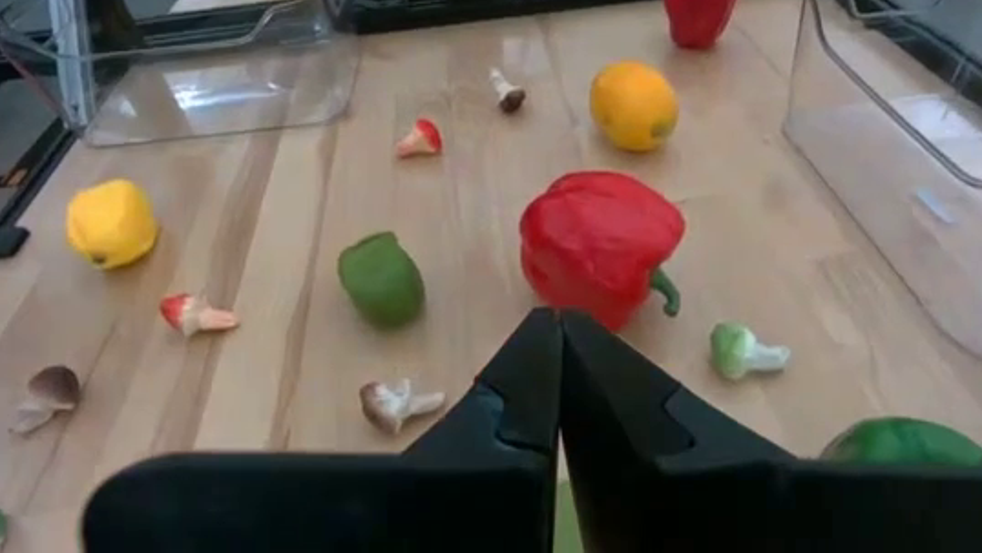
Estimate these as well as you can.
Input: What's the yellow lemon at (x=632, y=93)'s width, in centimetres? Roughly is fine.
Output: Something like 7 cm.
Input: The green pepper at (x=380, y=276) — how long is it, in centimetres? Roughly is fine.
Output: Looks like 5 cm.
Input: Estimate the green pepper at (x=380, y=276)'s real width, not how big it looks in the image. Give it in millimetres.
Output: Roughly 38 mm.
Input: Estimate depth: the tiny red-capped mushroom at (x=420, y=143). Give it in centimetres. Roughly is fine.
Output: Estimated at 44 cm.
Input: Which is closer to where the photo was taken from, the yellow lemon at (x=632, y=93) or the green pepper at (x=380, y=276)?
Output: Looks like the green pepper.
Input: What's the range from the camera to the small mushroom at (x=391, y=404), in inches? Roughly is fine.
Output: Approximately 11 in.
